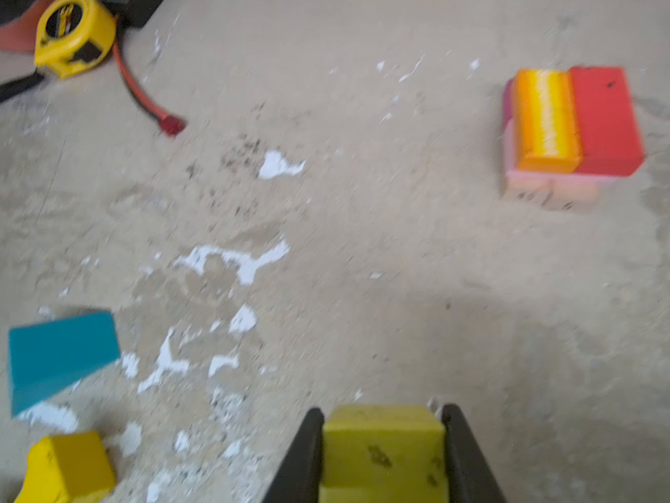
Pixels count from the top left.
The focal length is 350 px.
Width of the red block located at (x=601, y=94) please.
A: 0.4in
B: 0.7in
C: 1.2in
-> C: 1.2in
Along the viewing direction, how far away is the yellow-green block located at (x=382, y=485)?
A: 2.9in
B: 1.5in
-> A: 2.9in
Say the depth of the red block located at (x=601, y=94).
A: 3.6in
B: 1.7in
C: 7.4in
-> C: 7.4in
